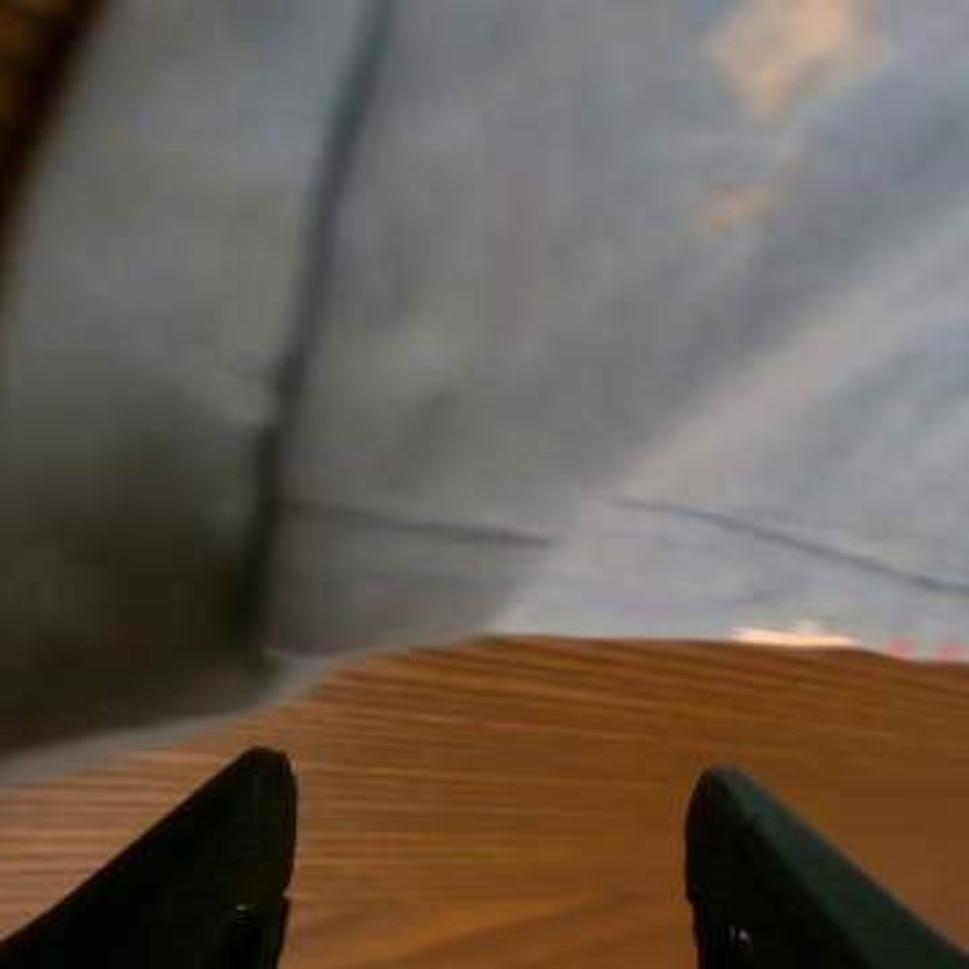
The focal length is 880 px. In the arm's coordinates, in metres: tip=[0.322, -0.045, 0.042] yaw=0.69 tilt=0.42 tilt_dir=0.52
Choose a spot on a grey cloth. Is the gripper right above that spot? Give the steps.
Grey cloth: at (577, 318)
Spot straight below the gripper: (351, 540)
Offset right in the picture: about 0.039 m
Offset up in the picture: about 0.031 m
Picture right, in the arm's axes = (cos(yaw), sin(yaw)) = (cos(0.69), sin(0.69)) = (0.771, 0.637)
Picture up, in the arm's axes = (-sin(yaw), cos(yaw)) = (-0.637, 0.771)
Move = offset right * picture right + offset up * picture up = 0.039 * (0.771, 0.637) + 0.031 * (-0.637, 0.771) = (0.010, 0.049) m
New position = tip + move = (0.322, -0.045) + (0.010, 0.049) = (0.332, 0.004) m
Length of the move = sqrt(0.010^2 + 0.049^2) = 0.050 m
Lined up (within 0.02 m)? 0.050 >= 0.02, so no
